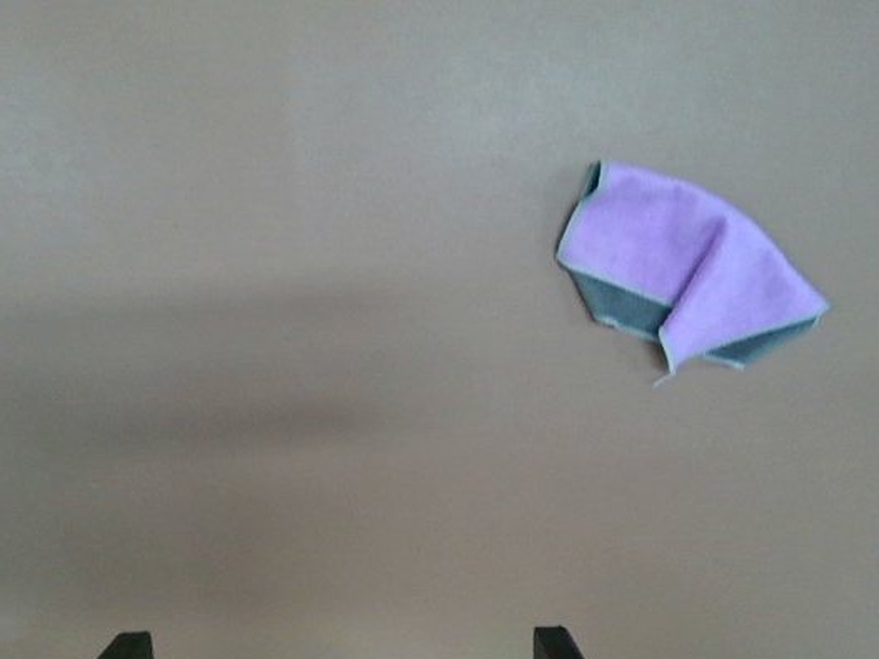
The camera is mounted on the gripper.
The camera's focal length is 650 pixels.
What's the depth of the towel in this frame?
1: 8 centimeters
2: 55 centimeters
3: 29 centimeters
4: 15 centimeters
2

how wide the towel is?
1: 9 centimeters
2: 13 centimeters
2

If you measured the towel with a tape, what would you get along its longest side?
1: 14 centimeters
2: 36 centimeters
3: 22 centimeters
3

